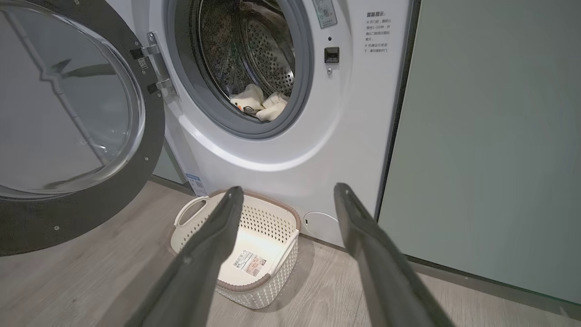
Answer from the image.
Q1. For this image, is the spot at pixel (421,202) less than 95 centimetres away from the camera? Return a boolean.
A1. True

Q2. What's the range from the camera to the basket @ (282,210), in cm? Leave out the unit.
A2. 54.2

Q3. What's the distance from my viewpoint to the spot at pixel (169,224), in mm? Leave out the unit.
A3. 743

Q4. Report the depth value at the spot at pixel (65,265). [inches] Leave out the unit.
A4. 25.4

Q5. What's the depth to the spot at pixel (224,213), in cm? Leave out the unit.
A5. 8.3

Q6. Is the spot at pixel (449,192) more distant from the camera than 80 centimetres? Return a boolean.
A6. False

